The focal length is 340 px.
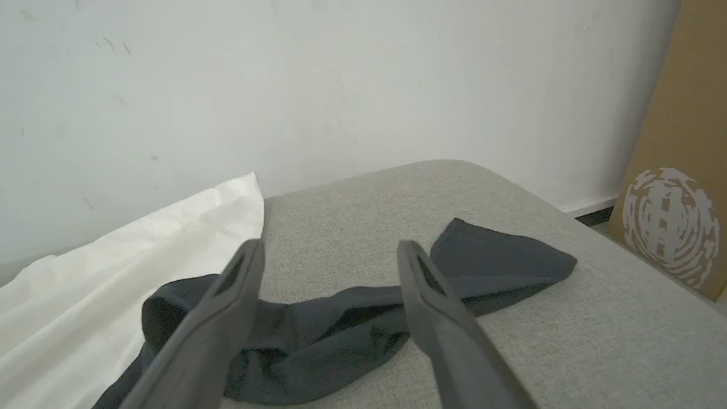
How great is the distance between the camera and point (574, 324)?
0.239 meters

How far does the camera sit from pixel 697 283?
671 mm

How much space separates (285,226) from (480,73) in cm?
44.3

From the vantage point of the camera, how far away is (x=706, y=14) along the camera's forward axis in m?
0.553

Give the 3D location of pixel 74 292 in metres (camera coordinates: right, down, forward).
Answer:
(-0.255, 0.078, 0.275)

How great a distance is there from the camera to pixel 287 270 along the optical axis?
0.955 feet

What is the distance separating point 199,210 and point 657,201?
32.99 inches

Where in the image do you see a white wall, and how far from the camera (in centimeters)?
[237,60], 46.9 centimeters

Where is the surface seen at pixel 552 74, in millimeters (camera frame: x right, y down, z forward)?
(341, -235, 647)

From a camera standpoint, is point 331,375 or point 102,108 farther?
point 102,108

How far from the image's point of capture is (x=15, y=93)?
399 mm

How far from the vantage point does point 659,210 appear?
0.712 metres

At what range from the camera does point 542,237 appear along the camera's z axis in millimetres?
323

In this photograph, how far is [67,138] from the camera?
44.4 cm

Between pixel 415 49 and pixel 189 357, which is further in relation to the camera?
pixel 415 49

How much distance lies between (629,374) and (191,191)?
563mm

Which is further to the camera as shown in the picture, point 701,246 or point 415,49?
point 701,246

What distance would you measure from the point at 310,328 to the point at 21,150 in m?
0.523

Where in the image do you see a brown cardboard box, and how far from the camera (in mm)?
[710,131], 594 mm
